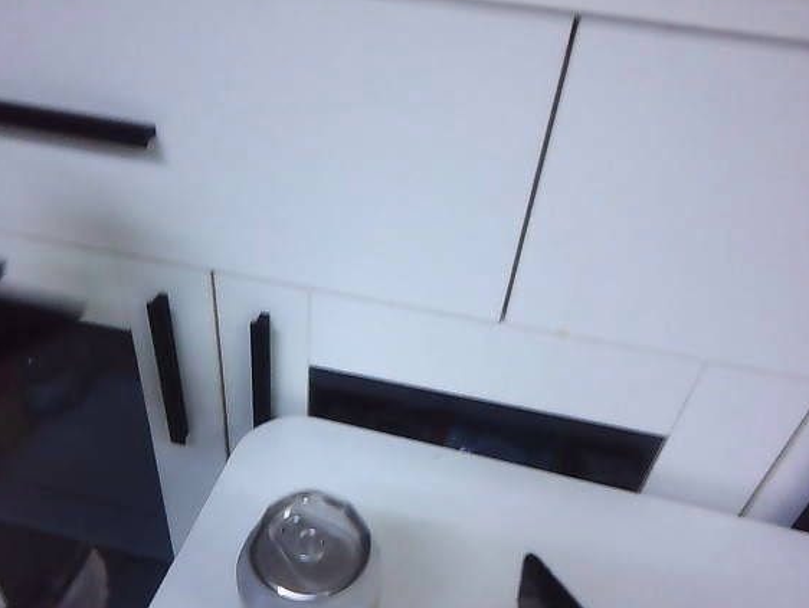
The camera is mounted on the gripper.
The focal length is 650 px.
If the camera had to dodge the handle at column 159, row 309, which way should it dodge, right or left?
Right.
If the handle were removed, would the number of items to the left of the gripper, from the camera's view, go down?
Yes.
